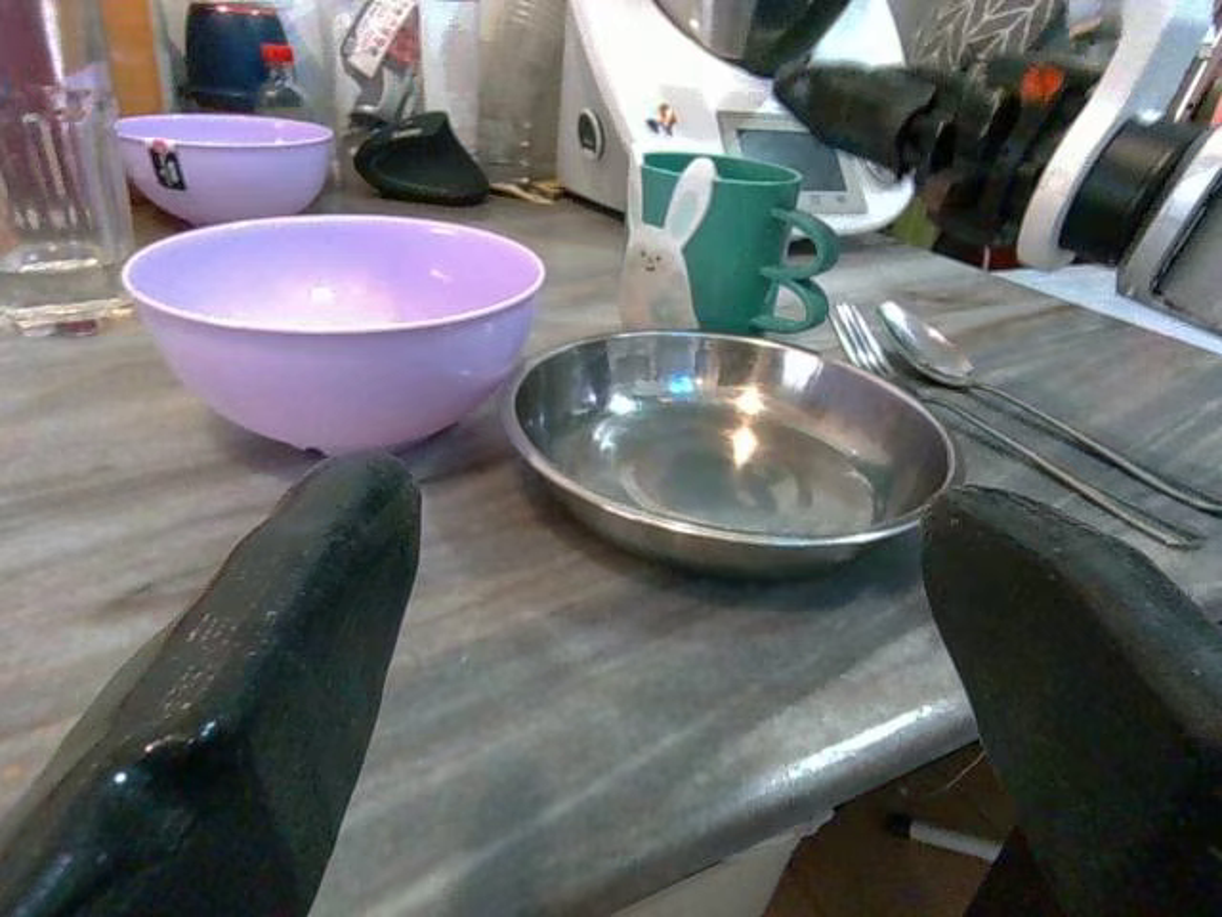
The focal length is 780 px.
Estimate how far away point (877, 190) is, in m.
0.627
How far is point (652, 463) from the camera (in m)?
0.281
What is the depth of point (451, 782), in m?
0.166
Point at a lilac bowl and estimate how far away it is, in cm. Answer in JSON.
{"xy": [350, 367], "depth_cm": 22.9}
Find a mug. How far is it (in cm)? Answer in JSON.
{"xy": [711, 218], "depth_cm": 33.0}
